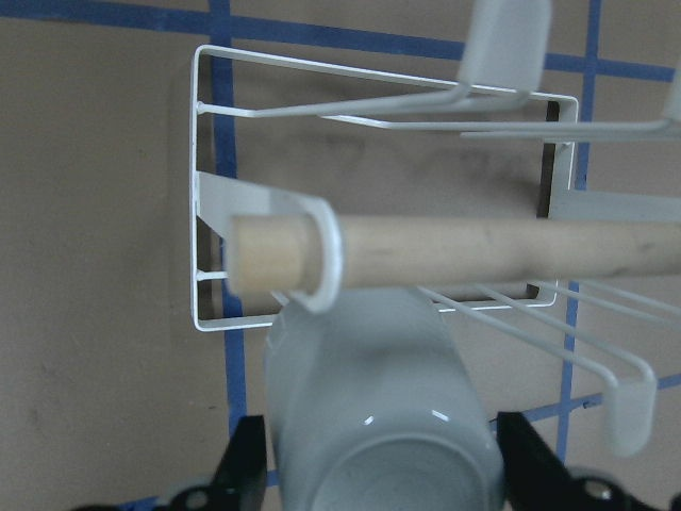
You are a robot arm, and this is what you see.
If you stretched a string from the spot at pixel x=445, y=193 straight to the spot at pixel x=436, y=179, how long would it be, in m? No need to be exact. It comes to 0.01 m.
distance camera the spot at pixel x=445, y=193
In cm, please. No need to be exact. The depth is 29 cm.
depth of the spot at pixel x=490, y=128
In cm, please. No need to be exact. Roughly 30 cm from the viewpoint.
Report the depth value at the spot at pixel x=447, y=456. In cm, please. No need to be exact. Estimated at 12 cm.
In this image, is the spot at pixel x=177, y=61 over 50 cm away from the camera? no
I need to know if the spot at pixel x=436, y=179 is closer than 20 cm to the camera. no
